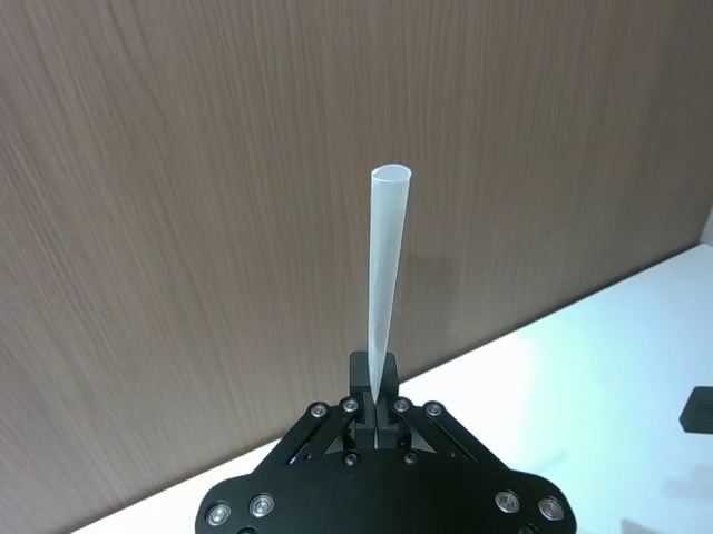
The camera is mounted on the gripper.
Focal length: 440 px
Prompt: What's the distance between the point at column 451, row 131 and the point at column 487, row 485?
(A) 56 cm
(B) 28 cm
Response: B

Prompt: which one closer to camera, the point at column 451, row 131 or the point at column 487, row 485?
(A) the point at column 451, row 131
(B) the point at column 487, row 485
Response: B

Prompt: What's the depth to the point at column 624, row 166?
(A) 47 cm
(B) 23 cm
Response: A

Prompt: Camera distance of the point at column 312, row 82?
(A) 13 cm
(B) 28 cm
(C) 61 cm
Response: B

